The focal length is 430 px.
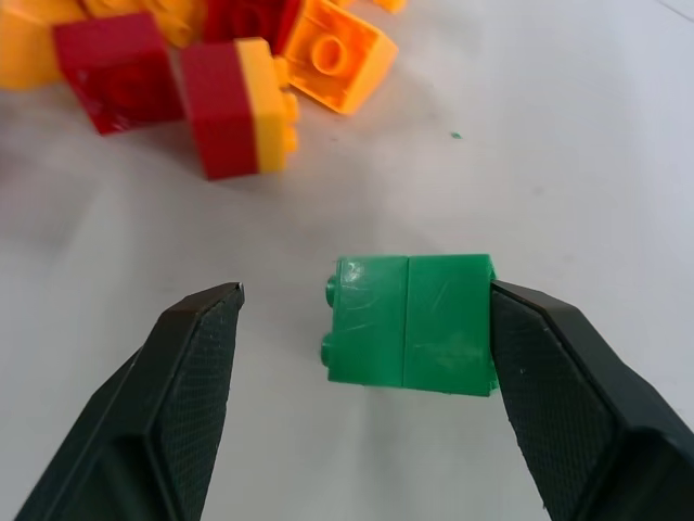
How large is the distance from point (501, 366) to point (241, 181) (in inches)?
4.33

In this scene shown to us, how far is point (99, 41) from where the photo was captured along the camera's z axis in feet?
0.43

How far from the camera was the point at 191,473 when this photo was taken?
6.8 centimetres

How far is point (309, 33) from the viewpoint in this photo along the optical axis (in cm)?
15.4

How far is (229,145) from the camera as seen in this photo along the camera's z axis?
0.14 meters

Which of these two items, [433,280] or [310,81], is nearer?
[433,280]

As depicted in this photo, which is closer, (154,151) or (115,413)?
(115,413)

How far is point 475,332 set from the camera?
0.10 metres

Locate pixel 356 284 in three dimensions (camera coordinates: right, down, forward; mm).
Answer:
(4, 6, 109)

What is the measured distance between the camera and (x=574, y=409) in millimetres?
64

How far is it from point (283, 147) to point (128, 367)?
10.0 centimetres

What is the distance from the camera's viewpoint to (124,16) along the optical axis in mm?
136

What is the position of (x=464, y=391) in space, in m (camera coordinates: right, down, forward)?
(0.028, 0.030, 0.096)

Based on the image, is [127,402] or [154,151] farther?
[154,151]

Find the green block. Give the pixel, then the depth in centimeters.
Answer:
(409, 318), 10.2 centimeters

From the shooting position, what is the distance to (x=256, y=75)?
13.5 cm

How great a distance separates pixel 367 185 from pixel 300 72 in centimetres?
5.0

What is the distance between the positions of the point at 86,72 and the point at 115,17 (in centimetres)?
2.1
